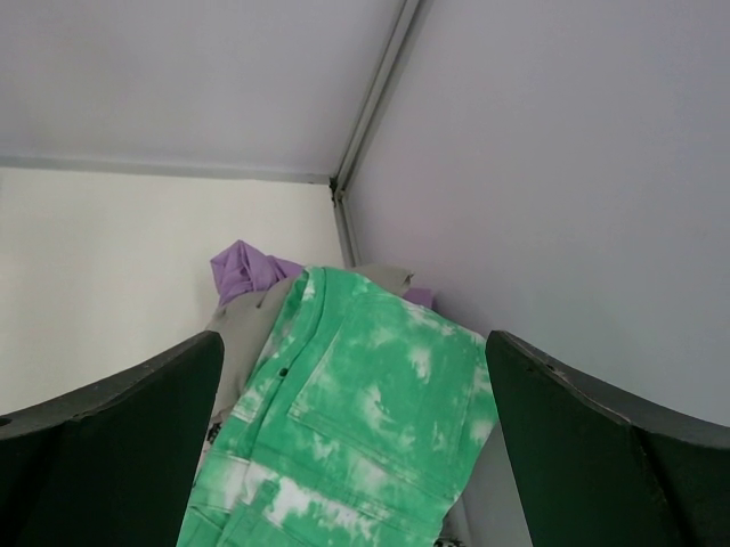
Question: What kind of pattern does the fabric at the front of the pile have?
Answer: It has a blotchy, tie-dye-like pattern of white patches on green.

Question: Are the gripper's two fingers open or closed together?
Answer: Open

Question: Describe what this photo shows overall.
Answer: A wrist or hand-held camera looks at a pile of fabric items in the corner of a plain, pale enclosure. A green and white garment lies on top, with greyish-beige and purple fabric behind it. Two dark gripper fingers reach in from the lower left and right.

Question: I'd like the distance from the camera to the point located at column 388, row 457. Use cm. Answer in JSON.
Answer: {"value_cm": 37.5}

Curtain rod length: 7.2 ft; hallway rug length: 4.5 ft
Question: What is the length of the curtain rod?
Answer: 7.2 ft

